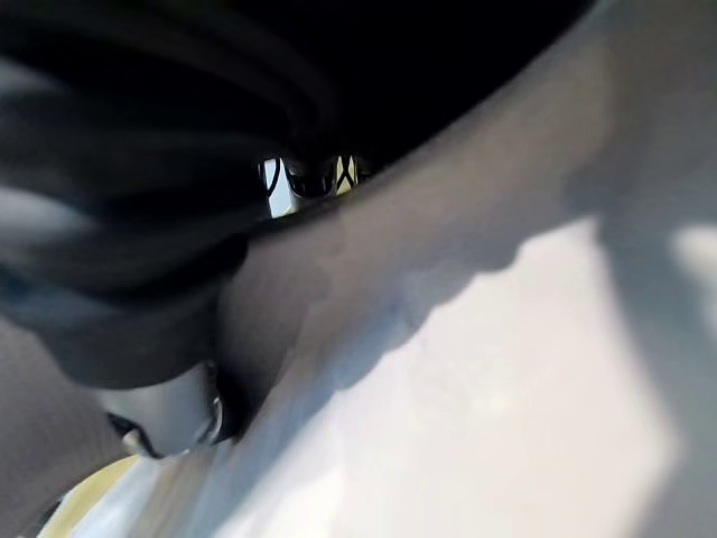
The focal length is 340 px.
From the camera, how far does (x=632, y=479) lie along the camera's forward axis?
0.095ft

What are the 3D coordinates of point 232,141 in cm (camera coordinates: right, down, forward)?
(-1.0, -1.2, 3.0)

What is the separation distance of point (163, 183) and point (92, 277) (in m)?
0.01

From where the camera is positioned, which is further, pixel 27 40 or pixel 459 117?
pixel 459 117

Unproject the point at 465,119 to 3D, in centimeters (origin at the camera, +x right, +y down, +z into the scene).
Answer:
(1.5, -2.1, 4.4)

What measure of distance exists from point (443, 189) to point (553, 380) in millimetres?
26

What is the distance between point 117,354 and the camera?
3.7 cm

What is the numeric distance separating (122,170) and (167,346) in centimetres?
2.1

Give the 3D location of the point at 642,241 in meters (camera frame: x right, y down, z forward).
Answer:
(0.032, -0.004, 0.037)

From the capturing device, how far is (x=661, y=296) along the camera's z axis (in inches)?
1.37

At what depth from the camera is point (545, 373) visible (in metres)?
0.04

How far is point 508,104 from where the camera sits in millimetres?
42

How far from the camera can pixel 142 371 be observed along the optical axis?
0.04m

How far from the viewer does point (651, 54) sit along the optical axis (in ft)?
0.13

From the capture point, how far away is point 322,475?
4.1 centimetres

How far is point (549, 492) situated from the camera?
1.23 inches

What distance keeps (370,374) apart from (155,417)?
0.03 m

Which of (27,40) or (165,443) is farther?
(165,443)

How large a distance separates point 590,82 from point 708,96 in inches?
0.53
